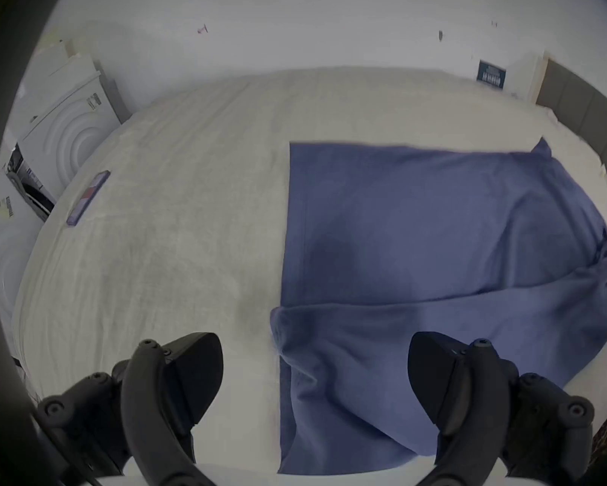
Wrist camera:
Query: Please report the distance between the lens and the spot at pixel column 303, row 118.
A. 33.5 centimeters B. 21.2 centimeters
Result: A.
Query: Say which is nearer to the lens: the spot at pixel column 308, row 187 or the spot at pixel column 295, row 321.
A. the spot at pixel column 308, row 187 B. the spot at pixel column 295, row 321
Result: B.
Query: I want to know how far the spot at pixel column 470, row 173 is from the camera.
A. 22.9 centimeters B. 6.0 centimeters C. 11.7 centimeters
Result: A.
